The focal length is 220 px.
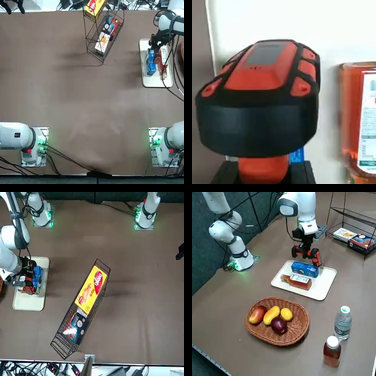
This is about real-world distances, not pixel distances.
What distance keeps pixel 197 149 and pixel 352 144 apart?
0.215 m

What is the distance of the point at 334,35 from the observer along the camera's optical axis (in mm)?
286

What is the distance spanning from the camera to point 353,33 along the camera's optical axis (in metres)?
0.285

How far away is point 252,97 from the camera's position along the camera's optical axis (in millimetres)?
88

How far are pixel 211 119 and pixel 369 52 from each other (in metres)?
0.254

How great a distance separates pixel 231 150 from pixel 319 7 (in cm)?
23.9

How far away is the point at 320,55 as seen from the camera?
29.1 centimetres

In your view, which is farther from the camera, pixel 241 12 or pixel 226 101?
pixel 241 12

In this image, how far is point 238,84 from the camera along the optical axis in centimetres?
9.8

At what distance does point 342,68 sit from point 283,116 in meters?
0.217

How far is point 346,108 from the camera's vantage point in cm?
27.5

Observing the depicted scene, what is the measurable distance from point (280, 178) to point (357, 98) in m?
0.163

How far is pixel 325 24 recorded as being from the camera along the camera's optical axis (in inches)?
11.14

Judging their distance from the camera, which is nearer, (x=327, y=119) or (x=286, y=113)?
(x=286, y=113)

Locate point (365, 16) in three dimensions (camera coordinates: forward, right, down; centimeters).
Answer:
(28.1, 10.1, -9.4)

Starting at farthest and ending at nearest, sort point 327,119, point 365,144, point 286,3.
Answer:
point 327,119 > point 286,3 > point 365,144

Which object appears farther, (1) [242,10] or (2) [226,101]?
(1) [242,10]

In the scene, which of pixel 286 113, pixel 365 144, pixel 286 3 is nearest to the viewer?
pixel 286 113

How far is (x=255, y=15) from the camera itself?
0.280 metres

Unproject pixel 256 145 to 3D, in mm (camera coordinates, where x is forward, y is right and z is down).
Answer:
(84, -11, 20)

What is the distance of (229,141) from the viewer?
0.279 ft

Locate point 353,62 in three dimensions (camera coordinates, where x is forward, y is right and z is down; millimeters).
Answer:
(293, 91, -38)

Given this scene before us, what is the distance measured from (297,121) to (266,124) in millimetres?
12
